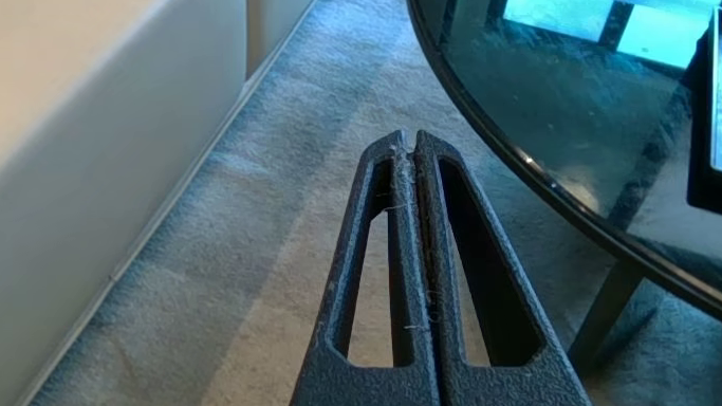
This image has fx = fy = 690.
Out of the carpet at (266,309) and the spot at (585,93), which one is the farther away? Farther: the carpet at (266,309)
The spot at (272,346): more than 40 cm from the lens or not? Yep.
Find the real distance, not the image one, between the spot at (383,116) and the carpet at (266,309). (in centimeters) Approximately 42.5 cm.
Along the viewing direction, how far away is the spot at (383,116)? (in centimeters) 119.6 cm or so.
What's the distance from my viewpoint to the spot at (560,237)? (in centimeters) The camera is 105.3 cm from the spot at (560,237).
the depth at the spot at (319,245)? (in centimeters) Estimated at 100.9 cm.
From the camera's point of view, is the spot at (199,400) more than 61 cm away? Yep.
